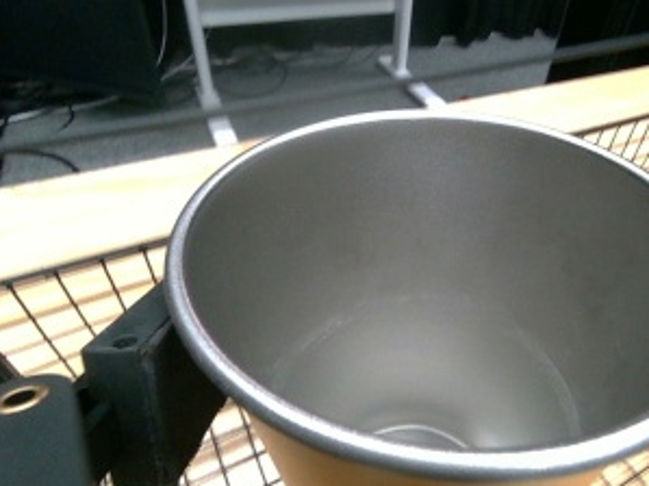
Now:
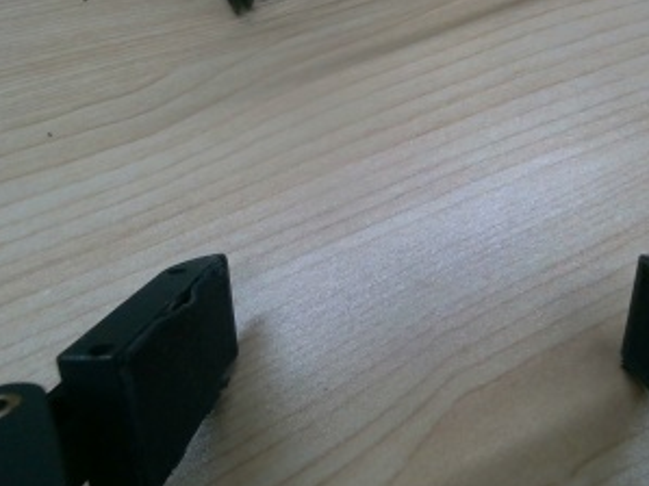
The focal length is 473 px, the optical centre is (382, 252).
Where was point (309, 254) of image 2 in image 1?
out of view
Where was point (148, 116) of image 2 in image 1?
out of view
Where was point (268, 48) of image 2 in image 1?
out of view
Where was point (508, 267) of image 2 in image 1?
out of view
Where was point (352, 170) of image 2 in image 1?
out of view
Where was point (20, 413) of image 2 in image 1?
on the gripper
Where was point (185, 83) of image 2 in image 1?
out of view
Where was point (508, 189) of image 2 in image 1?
out of view
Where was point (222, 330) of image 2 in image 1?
on the gripper
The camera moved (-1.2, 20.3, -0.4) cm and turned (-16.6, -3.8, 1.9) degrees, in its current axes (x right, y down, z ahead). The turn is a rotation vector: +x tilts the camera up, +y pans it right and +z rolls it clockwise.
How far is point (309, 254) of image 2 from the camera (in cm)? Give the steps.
Match in image 1: out of view, so can't triangulate
Depth by eye ~ 11.2 cm
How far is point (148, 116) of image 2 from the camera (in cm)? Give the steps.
Match in image 1: out of view, so can't triangulate
Depth by eye ~ 13.3 cm
